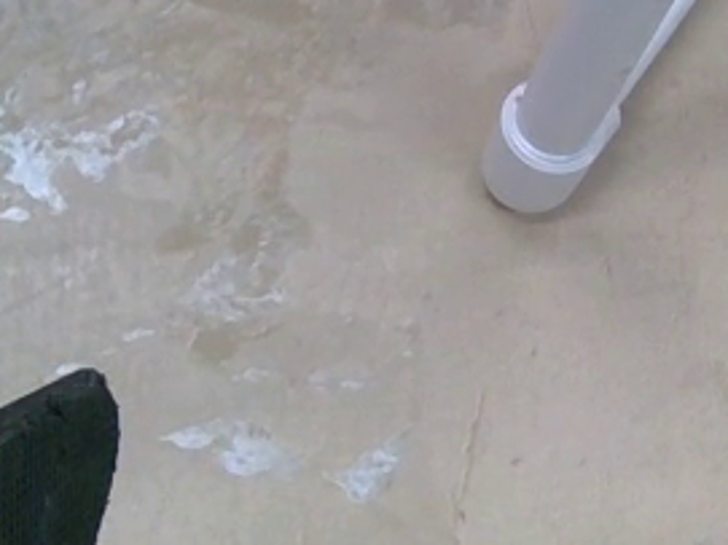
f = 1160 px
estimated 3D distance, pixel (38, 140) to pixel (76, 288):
5.2 cm.
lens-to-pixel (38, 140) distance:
38.8 cm.
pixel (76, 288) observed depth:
37.4 cm.
